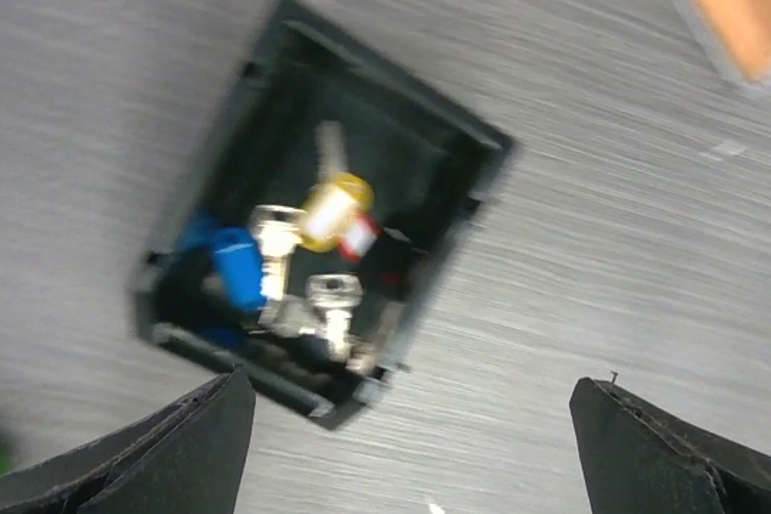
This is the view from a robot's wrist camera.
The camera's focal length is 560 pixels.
camera-to-blue-headed key located at (x=236, y=268) distance	315 mm.
camera-to-yellow-headed key located at (x=336, y=211) distance	312 mm.
camera-to-black bin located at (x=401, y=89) distance	241 mm.
